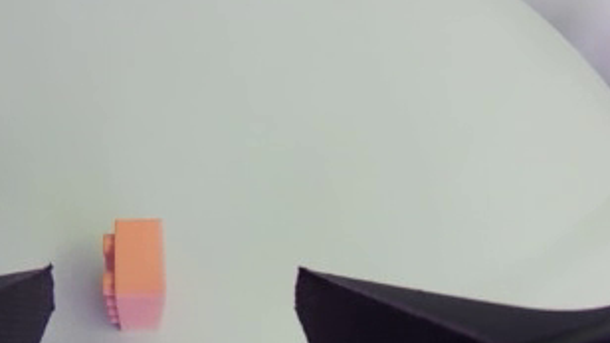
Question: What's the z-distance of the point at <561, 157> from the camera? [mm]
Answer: 387 millimetres

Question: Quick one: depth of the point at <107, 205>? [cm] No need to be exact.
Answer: 23 centimetres

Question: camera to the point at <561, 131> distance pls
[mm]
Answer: 411 millimetres

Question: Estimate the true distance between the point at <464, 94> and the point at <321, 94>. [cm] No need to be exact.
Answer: 14 centimetres

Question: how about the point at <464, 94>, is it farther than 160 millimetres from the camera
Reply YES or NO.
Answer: YES

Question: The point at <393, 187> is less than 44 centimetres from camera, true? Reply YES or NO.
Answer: YES

